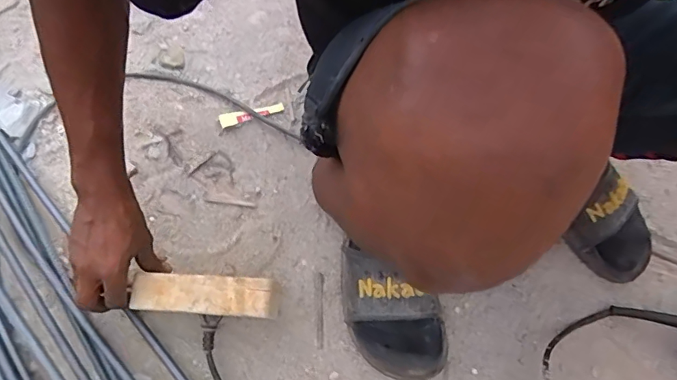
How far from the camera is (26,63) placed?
74.8cm

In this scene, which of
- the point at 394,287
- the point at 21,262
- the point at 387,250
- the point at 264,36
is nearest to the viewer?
the point at 387,250

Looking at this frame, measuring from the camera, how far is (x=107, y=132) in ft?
1.474

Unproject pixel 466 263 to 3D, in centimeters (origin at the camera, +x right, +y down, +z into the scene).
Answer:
(4.9, 2.8, 18.2)

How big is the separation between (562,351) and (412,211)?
18.74 inches

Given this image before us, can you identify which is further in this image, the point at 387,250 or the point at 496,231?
the point at 387,250

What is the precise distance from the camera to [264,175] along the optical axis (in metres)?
0.647

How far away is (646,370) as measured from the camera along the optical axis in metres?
0.554

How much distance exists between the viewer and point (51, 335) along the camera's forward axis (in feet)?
1.766

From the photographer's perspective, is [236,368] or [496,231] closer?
[496,231]

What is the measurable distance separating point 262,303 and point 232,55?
0.419 m

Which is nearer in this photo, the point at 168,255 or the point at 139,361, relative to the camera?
the point at 139,361

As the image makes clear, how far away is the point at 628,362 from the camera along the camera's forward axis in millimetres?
555

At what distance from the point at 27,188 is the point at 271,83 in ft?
1.194

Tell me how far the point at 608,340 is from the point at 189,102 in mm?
638

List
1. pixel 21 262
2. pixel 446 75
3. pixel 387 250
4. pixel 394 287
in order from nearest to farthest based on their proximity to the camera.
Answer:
1. pixel 446 75
2. pixel 387 250
3. pixel 394 287
4. pixel 21 262

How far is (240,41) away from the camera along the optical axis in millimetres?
752

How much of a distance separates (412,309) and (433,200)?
1.217ft

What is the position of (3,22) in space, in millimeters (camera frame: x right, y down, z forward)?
(-570, -284, 804)

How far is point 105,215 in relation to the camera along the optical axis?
47.2 cm

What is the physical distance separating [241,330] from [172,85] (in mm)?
384

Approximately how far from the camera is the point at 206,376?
1.723 ft

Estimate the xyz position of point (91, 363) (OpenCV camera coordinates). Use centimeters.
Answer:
(-27.4, 19.3, 52.5)
